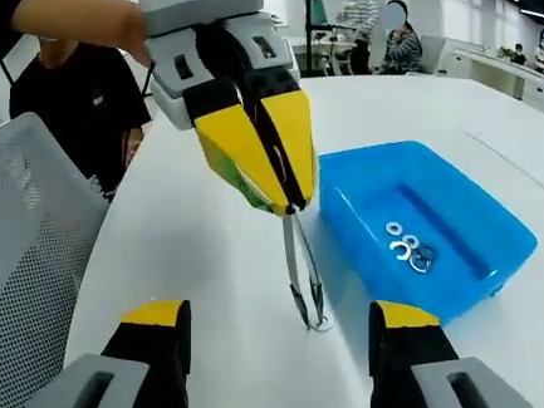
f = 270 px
What is the true 3D distance from the blue container at (484, 227) to the spot at pixel (504, 239)?
[a] 0.04 meters
[b] 0.07 meters
[c] 0.02 meters
Answer:
c
I want to know how far the blue container at (484, 227) is from the camera.
[a] 0.17 meters
[b] 0.33 meters
Answer:
a
The spot at pixel (143, 0) closer than the spot at pixel (484, 23)?
[a] Yes
[b] No
Answer:
a
Say which is nearer to the lens: the spot at pixel (135, 39) or the spot at pixel (504, 239).
[a] the spot at pixel (135, 39)
[b] the spot at pixel (504, 239)
Answer:
b
does the spot at pixel (171, 355) sit closer to the lens than the spot at pixel (377, 129) does
[a] No
[b] Yes
Answer:
b
what depth is the spot at pixel (190, 240) at
[a] 0.23 meters
[b] 0.43 meters
[c] 0.80 meters
Answer:
a
